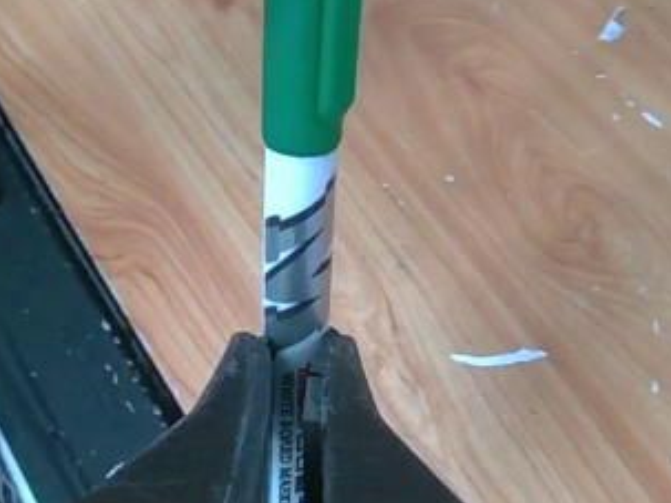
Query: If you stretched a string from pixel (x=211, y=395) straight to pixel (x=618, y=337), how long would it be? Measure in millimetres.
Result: 248 mm
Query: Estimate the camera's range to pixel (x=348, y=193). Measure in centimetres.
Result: 38.4 cm
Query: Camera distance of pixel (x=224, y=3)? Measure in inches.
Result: 16.9 in
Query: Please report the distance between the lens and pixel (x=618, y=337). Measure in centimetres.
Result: 33.6 cm
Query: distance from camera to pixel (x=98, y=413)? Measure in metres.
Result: 0.387 m
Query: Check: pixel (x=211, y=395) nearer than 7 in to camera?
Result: yes
